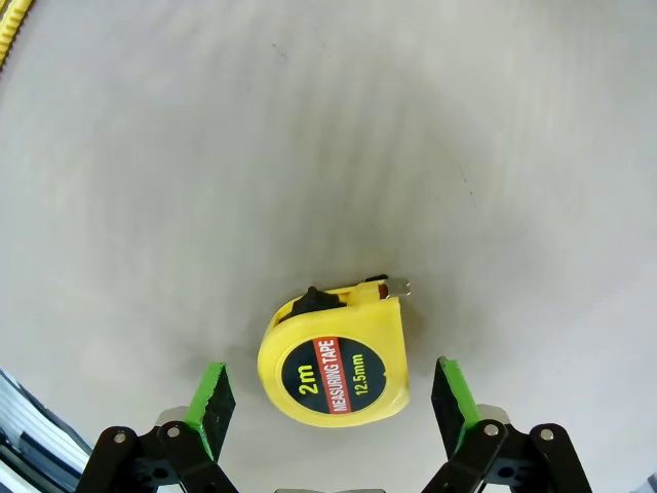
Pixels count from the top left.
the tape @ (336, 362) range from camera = 5 inches
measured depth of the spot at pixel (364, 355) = 5 inches
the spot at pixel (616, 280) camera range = 6 inches
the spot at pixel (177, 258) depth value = 6 inches
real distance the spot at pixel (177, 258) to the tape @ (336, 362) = 3 inches
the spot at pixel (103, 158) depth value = 5 inches
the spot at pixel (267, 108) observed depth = 5 inches
